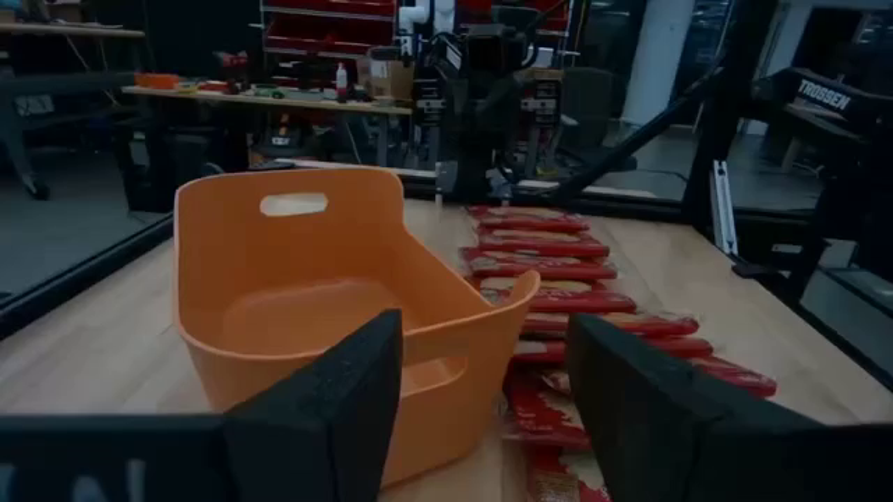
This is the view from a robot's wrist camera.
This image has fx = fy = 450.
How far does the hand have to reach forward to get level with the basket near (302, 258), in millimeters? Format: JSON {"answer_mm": 317}
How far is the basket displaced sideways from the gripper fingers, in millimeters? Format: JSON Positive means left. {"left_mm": 156}
